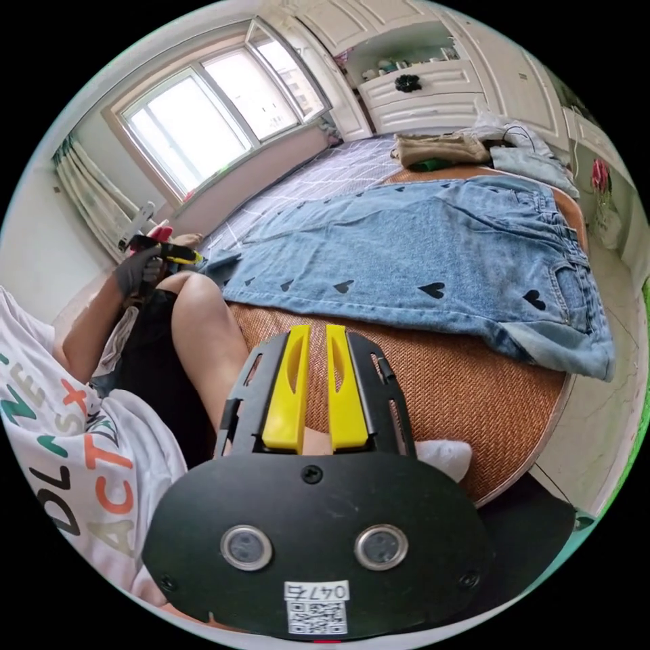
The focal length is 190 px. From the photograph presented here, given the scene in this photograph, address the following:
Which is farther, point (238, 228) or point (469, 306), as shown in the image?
point (238, 228)

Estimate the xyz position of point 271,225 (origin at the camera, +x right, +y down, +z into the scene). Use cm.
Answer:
(-26.5, -48.7, 78.3)

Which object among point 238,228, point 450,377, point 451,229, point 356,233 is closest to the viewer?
point 450,377

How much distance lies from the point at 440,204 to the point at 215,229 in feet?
6.653

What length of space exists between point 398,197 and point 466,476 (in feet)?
2.301

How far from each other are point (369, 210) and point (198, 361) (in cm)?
58.2

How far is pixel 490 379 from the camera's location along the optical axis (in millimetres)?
175

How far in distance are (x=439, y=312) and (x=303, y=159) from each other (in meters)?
2.360

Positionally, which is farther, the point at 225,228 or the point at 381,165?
the point at 225,228

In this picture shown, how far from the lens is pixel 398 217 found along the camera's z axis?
376 mm

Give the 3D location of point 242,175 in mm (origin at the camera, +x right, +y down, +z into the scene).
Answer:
(-869, -1565, 1431)

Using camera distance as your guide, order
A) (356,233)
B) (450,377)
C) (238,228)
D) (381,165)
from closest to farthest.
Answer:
(450,377) → (356,233) → (381,165) → (238,228)

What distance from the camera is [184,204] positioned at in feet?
4.241

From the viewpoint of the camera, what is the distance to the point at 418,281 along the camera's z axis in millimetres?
277

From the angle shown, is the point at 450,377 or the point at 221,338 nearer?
the point at 450,377

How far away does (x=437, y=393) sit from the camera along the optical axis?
0.636 ft

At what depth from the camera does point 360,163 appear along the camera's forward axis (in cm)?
92.0

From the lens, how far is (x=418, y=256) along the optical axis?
301mm

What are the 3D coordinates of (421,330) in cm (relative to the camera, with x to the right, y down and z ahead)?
(12.4, -0.2, 23.9)

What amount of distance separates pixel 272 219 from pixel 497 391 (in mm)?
1028

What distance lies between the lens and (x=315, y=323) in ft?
1.117

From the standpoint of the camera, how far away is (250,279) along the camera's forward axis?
541 mm

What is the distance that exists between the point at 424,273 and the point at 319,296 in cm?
19.6
